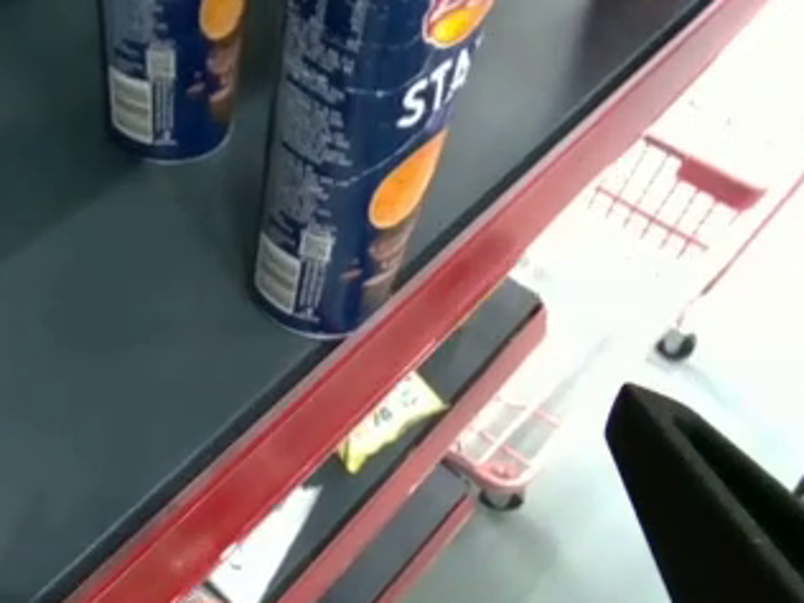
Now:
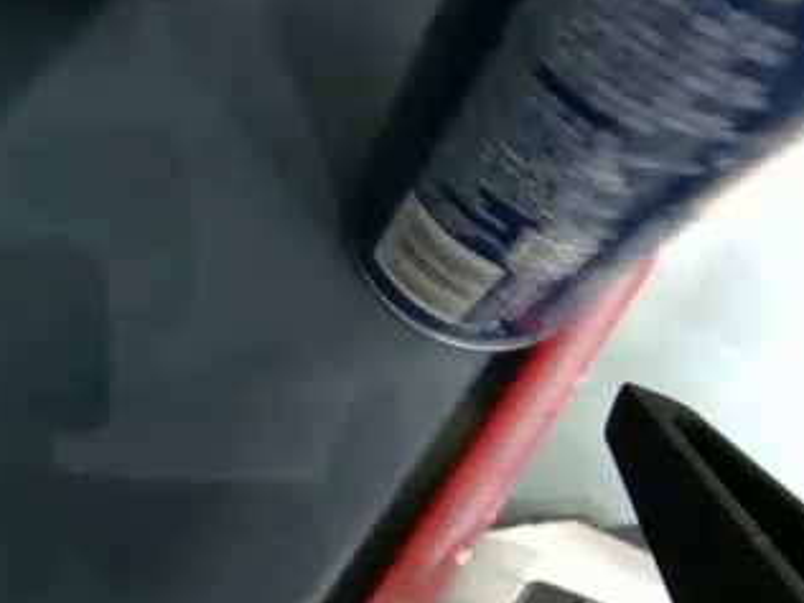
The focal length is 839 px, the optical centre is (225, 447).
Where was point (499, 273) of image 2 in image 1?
[299, 264]
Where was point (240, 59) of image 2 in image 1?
[198, 195]
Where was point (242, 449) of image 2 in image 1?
[167, 365]
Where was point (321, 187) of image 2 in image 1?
[232, 253]
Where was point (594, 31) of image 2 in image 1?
[298, 122]
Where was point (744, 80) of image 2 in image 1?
[351, 139]
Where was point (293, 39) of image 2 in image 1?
[228, 189]
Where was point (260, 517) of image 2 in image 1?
[171, 397]
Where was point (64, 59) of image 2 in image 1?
[105, 187]
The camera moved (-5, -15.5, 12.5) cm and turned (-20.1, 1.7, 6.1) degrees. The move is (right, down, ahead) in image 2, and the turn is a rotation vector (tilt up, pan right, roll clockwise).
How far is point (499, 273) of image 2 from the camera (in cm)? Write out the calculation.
Same point in image 1: (299, 264)
Lens distortion: small
With the camera's turn undone = (299, 264) rotated by (20.1, -1.7, -6.1) degrees = (243, -91)
Parallax in y = -91 - 273 = -364 px
Pixels from centre = -91 - 447 = -538 px
Depth = (focal length * move down - pixels from centre * move ahead) / parallax = (839 * (-15.5) - (-538) * 12.5) / (-364) = (-13004.5 - (-6725)) / (-364) = -6279.5 / (-364) = 17.3 cm
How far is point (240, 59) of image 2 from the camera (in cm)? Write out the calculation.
Same point in image 1: (198, 195)
Lens distortion: small
With the camera's turn undone = (198, 195) rotated by (20.1, -1.7, -6.1) degrees = (115, -174)
Parallax in y = -174 - 59 = -233 px
Pixels from centre = -174 - 447 = -621 px
Depth = (focal length * move down - pixels from centre * move ahead) / parallax = (839 * (-15.5) - (-621) * 12.5) / (-233) = (-13004.5 - (-7762.5)) / (-233) = -5242 / (-233) = 22.5 cm
